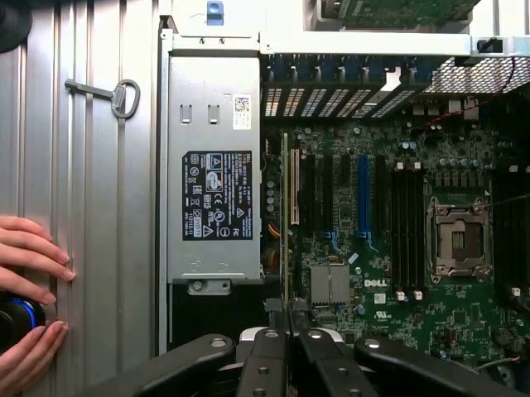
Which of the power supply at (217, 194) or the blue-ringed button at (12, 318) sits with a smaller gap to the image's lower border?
The blue-ringed button.

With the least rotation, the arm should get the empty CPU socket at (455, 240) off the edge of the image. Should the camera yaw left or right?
Left.

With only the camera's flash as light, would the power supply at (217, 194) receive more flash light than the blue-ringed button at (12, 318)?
Yes.

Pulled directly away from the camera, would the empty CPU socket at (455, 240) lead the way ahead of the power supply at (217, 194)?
Yes.

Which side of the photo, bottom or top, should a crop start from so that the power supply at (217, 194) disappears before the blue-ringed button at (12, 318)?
Top.

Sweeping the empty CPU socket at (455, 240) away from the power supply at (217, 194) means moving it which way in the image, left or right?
Right.

